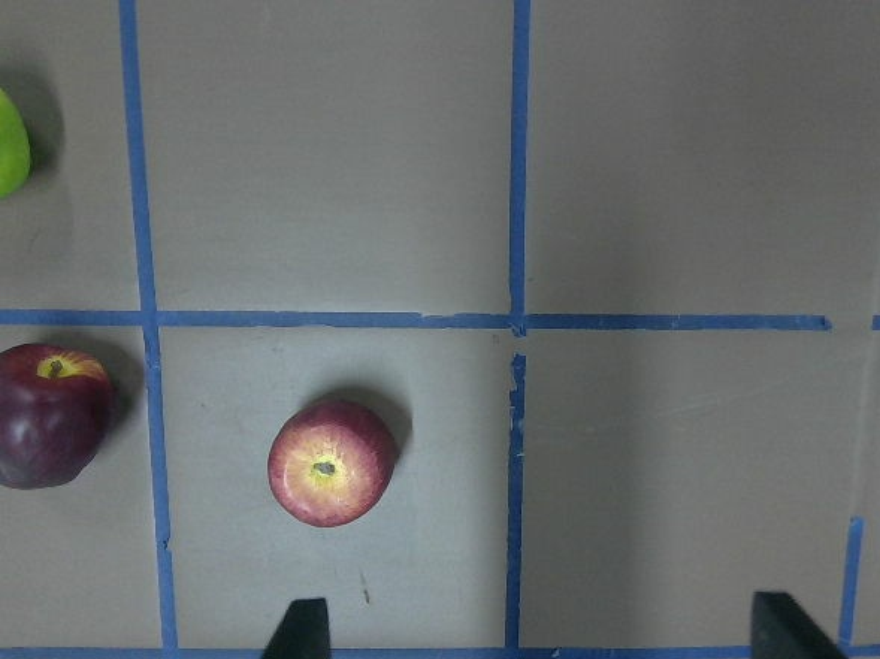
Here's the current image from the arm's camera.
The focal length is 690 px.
To be in the horizontal centre of the wrist-camera image, the green apple at <15, 145> would need to be nudged to the right.
The vertical direction in the image that takes the gripper toward the green apple at <15, 145> is up.
The gripper backs away from the red apple at <57, 395> by moving to the right.
